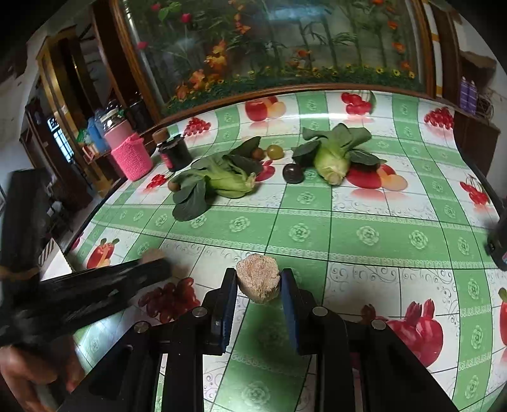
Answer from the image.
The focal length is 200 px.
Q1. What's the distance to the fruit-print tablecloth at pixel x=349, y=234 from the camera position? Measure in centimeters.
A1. Approx. 17.2 cm.

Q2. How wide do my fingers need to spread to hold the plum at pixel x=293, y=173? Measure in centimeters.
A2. Approx. 2.7 cm.

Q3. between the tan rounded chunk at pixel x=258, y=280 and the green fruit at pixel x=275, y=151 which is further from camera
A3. The green fruit.

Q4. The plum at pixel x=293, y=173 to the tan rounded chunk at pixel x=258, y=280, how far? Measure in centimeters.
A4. Approx. 16.4 cm.

